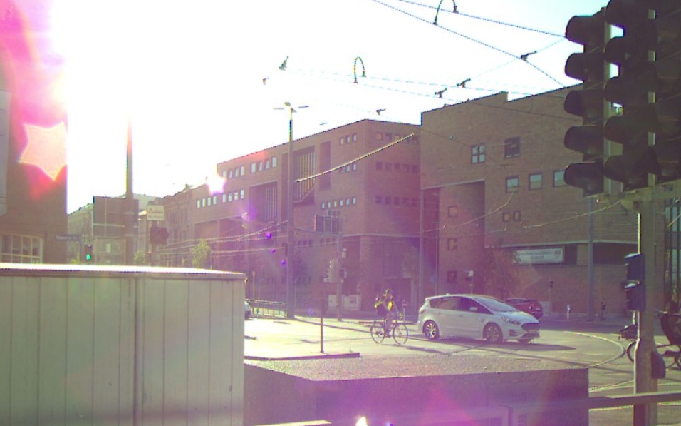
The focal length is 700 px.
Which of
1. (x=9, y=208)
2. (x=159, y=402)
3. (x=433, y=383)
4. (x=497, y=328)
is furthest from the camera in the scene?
(x=9, y=208)

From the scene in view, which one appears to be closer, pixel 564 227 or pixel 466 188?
pixel 564 227

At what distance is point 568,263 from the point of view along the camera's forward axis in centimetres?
6490

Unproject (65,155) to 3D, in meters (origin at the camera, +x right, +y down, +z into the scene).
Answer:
(-10.93, -2.19, 27.58)

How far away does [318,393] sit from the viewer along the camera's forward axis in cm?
1073

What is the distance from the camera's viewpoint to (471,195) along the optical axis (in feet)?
246

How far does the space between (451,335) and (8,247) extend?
1747 cm

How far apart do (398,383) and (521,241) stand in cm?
5903

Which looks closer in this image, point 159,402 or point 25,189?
point 159,402

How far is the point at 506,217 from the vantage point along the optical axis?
70.2 meters

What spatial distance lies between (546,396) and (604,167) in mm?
6319

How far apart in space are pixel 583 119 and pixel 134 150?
2998 cm

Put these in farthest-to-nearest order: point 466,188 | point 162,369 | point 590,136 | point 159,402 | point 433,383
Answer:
1. point 466,188
2. point 162,369
3. point 433,383
4. point 159,402
5. point 590,136

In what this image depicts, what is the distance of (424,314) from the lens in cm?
2631

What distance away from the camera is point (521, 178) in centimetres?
6924

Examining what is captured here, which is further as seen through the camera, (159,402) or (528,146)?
(528,146)

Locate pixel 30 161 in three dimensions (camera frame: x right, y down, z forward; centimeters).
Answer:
(-1197, -190, 2675)

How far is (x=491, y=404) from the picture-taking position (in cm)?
989

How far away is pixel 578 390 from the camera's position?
1130cm

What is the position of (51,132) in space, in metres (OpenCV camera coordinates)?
(-11.33, -3.02, 27.24)

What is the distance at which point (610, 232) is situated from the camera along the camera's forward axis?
64.1 m

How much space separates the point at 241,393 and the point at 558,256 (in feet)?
226

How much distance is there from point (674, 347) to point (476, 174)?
188ft
